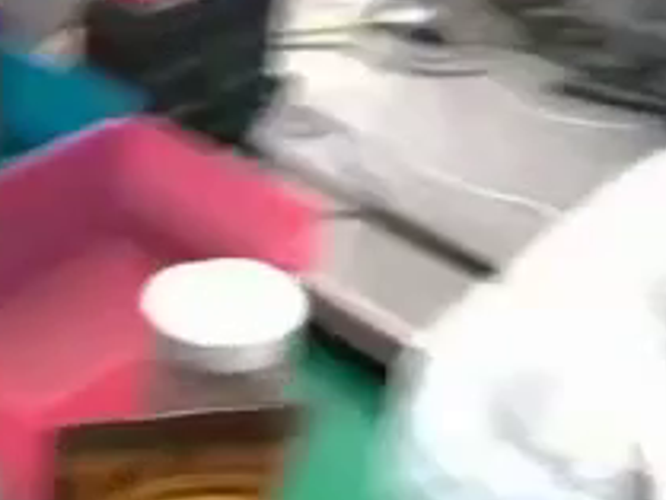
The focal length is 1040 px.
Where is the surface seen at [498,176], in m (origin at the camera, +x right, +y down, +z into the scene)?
(0.368, -0.161, 2.513)

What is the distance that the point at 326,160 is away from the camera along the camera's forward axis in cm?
245.9

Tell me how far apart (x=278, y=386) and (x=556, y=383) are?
128mm

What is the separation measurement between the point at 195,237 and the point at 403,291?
1.543 m

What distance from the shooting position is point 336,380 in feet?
1.590

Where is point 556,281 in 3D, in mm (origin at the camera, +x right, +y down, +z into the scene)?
(54, 9, 269)

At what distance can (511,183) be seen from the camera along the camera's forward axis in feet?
8.175

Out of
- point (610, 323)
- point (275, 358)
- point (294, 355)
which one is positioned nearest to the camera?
point (610, 323)

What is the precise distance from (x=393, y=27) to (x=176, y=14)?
1.187m

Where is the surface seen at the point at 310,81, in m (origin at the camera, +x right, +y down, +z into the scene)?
(-0.069, -0.431, 2.790)

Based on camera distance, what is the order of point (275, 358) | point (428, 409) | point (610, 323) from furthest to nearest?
point (275, 358), point (610, 323), point (428, 409)

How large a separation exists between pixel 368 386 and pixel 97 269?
0.148 metres

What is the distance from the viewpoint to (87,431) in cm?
26.1

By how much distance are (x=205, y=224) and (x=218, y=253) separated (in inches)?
0.61

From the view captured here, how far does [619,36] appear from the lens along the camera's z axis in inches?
124.44

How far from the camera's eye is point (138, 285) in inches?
20.19

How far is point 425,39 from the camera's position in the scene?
123.38 inches

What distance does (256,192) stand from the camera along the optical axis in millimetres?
487

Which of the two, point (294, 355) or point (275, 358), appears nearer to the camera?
point (275, 358)

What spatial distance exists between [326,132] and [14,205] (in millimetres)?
2129

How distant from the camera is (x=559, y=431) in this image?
0.226 meters

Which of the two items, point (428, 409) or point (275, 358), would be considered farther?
point (275, 358)
